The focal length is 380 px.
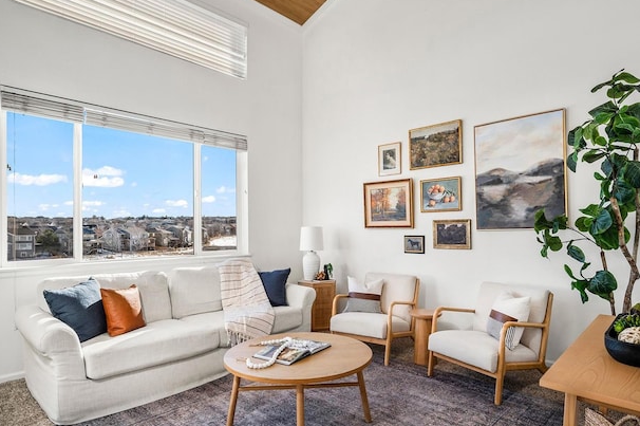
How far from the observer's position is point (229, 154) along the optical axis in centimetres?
505

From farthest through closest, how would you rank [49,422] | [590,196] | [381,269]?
[381,269] → [590,196] → [49,422]

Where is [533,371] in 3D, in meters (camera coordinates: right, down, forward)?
(1.90, 1.41, 3.37)

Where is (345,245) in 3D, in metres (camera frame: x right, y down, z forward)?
(0.35, 0.44, 5.13)

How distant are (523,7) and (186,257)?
4.33m

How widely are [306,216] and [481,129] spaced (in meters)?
2.67

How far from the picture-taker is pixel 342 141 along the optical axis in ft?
17.1

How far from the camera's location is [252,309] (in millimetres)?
3807

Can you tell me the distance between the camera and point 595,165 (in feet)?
10.6

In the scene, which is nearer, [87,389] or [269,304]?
[87,389]

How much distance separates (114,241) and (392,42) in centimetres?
389

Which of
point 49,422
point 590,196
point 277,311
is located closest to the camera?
point 49,422

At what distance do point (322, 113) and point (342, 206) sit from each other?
4.51 feet

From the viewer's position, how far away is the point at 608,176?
268 cm

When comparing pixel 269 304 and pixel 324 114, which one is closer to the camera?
pixel 269 304

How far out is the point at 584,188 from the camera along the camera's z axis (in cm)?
329

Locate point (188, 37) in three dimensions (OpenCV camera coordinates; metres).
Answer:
(-1.53, -2.04, 4.49)

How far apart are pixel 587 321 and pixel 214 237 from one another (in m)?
4.01

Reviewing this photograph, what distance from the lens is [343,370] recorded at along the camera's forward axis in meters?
2.29

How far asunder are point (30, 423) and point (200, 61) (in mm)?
3829

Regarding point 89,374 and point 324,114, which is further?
point 324,114

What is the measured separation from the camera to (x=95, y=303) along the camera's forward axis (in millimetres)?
3014

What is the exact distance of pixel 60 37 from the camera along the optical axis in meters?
3.55
